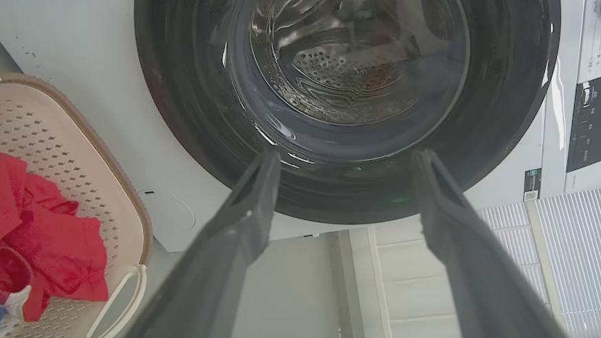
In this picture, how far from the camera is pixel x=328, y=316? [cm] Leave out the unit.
168.5
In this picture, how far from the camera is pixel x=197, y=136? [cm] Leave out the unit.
49.2
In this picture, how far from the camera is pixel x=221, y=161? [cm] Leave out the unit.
51.1
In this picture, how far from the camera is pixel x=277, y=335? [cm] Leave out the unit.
118.6
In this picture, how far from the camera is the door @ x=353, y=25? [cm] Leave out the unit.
43.7
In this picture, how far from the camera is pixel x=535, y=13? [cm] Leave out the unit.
32.3
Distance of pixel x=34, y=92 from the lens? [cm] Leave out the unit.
42.4
